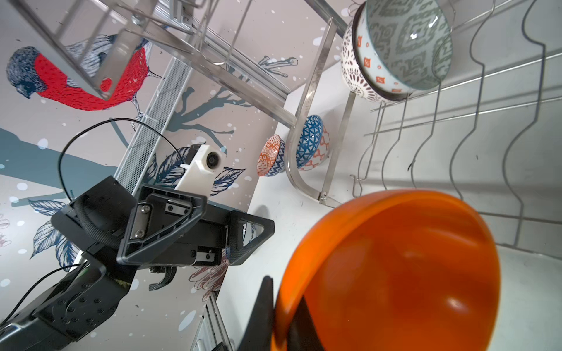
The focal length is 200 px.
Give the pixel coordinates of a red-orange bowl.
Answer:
(270, 155)

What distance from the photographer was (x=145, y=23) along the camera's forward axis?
16.9cm

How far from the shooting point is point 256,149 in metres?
0.75

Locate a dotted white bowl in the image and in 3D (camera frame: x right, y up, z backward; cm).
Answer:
(353,79), at (8.5, 10.1, -22.8)

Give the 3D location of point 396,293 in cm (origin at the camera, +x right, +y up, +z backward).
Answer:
(7.2, -7.0, -12.1)

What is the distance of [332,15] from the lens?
0.27m

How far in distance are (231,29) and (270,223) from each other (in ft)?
2.02

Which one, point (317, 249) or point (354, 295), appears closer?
point (317, 249)

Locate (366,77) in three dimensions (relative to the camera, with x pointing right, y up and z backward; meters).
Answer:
(0.094, 0.097, -0.216)

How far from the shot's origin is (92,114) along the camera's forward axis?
529mm

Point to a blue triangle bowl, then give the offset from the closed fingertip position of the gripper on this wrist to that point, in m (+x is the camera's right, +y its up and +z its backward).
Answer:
[313, 139], offset (0.066, 0.110, -0.292)

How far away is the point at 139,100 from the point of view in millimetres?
577

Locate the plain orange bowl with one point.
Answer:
(395, 274)

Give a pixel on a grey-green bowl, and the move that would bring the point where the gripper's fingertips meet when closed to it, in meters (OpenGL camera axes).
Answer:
(404, 45), offset (0.161, 0.203, -0.159)

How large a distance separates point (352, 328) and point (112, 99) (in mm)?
723

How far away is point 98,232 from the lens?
224 millimetres

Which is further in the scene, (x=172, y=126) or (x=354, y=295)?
(x=172, y=126)

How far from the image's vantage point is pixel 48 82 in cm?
49.0

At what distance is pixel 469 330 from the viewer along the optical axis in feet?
0.35

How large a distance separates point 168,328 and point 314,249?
2.566 feet

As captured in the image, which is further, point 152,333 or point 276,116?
point 152,333

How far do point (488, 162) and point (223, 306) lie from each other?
2.081 ft
